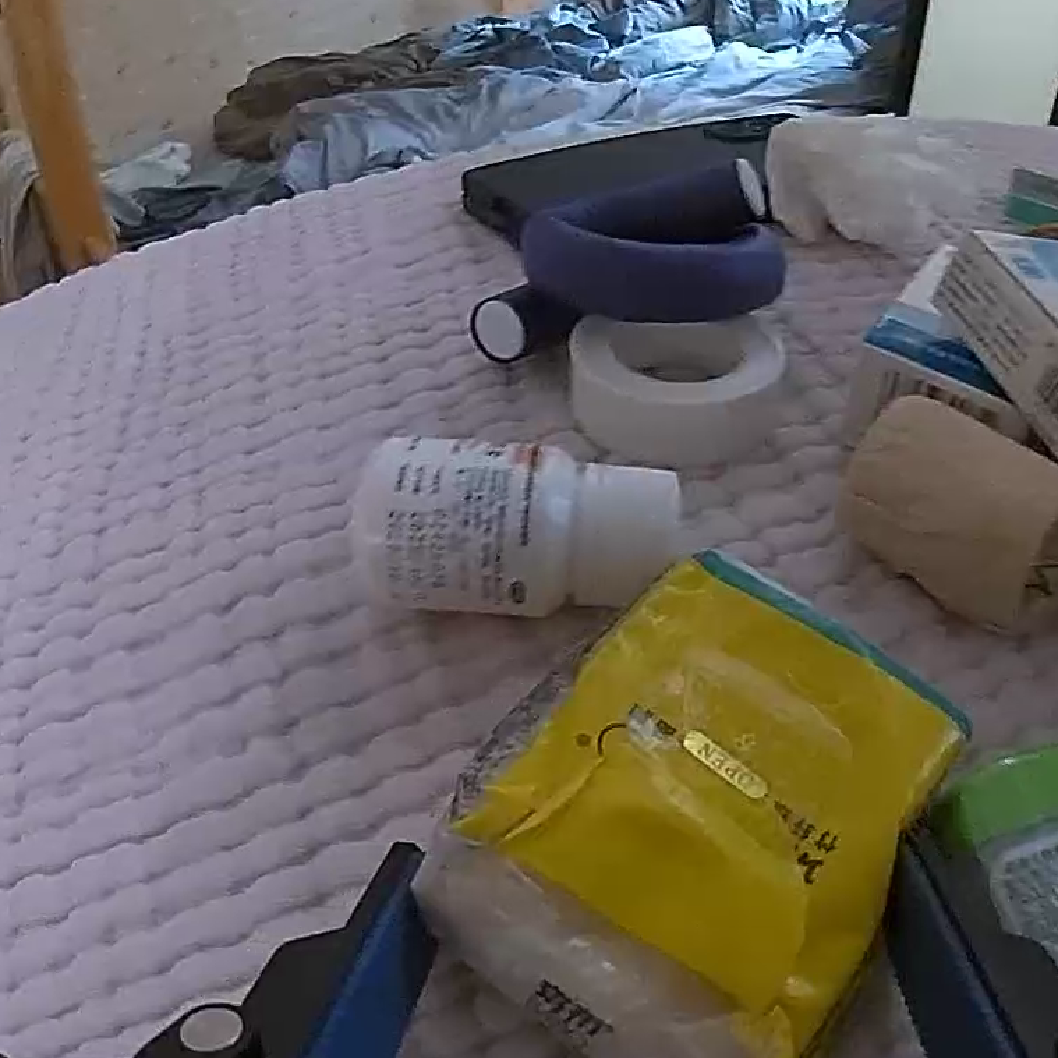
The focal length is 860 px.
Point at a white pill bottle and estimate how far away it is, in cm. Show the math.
Location: (496, 530)
Edges: (350, 521), (689, 538)
Apparent size = sqrt((689 - 350)^2 + (538 - 521)^2) = 339 px
Actual size ≈ 5.8 cm
Depth = focal length * actual size / apparent size = 860 * 5.8 / 339 = 14.7 cm
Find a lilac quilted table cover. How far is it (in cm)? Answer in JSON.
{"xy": [36, 655], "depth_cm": 14.7}
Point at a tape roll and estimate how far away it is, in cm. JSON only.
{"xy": [678, 377], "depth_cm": 19.5}
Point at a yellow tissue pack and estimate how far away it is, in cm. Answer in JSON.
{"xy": [706, 809], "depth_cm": 10.6}
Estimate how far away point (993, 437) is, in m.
0.149
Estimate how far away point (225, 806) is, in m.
0.131
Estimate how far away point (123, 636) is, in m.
0.151
